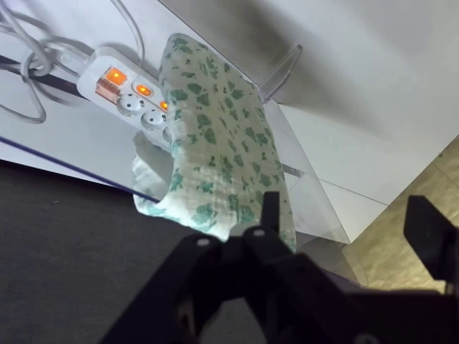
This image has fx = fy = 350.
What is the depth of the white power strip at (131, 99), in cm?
53.2
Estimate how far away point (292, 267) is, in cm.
9.6
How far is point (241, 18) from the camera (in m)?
0.550
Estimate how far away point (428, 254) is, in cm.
14.2
